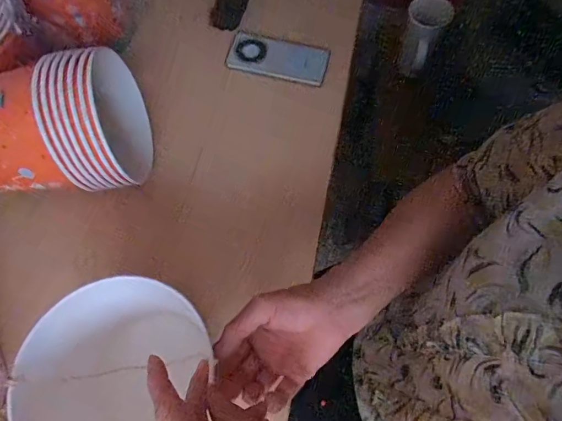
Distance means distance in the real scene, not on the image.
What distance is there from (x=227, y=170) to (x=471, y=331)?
0.529 meters

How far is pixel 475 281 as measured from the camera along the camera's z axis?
11.42 inches

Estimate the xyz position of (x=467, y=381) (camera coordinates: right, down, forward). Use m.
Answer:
(0.142, 0.130, 0.281)

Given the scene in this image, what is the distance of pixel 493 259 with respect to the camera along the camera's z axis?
28.2 cm

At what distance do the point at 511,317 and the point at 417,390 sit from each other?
6.23 inches

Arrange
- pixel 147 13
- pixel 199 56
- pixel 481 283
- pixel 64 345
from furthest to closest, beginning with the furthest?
1. pixel 199 56
2. pixel 147 13
3. pixel 64 345
4. pixel 481 283

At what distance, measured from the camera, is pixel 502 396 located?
250mm

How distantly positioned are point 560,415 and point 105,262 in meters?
0.558

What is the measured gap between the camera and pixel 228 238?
62.5cm

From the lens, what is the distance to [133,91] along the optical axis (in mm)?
507

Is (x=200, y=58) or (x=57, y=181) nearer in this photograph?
(x=57, y=181)

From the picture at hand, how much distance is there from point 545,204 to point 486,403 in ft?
0.475

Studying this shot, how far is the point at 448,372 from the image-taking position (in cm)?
30.7

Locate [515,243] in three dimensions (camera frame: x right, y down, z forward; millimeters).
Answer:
(171, 24, 268)

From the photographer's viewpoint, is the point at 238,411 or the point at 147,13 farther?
the point at 147,13

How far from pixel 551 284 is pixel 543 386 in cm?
6.4

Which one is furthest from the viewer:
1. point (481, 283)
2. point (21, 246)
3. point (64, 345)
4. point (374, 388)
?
point (21, 246)

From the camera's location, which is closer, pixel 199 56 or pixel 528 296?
pixel 528 296

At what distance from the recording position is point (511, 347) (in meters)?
0.250

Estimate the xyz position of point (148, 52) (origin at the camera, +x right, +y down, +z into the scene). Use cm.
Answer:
(-21.7, -25.8, 60.2)

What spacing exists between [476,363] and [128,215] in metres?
0.491

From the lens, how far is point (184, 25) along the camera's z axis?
2.100ft

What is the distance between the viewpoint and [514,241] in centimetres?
27.0
